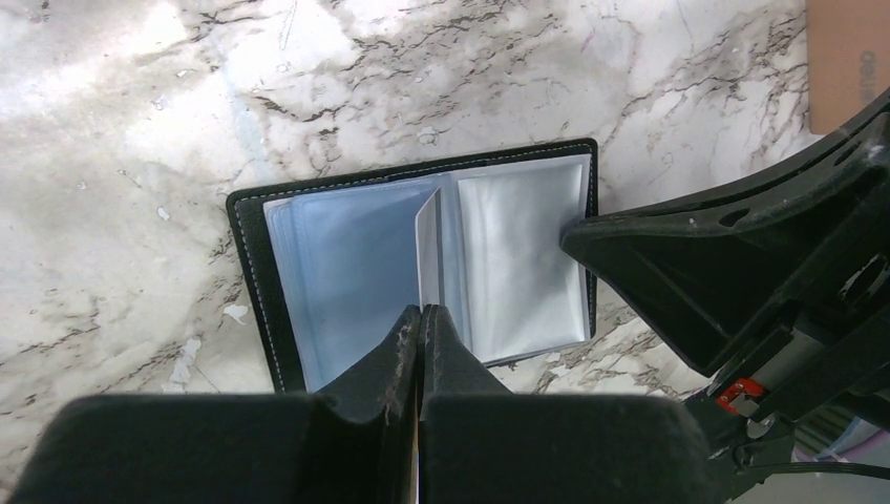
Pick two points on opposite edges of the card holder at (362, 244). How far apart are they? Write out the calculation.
Actual span: about 13.6 cm
Edge pixels: (251, 293), (558, 248)
Span in pixels = sqrt((558 - 251)^2 + (293 - 248)^2) = 310 px
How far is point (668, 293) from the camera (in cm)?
17.8
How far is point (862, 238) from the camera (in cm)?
11.2
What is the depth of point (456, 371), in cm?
9.0
